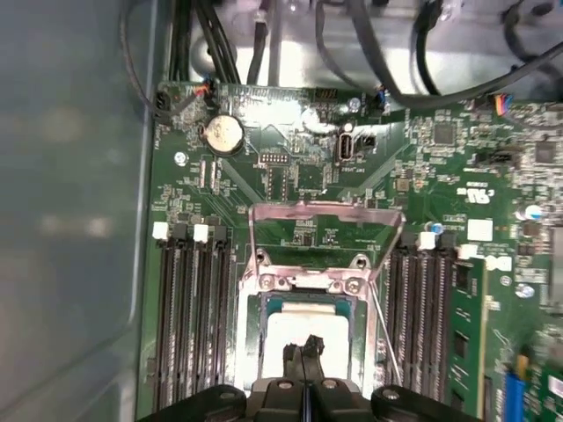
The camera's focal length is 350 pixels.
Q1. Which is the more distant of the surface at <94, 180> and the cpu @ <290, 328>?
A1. the cpu @ <290, 328>

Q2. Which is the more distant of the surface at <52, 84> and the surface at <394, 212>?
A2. the surface at <394, 212>

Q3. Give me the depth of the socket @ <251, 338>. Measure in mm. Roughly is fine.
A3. 190mm

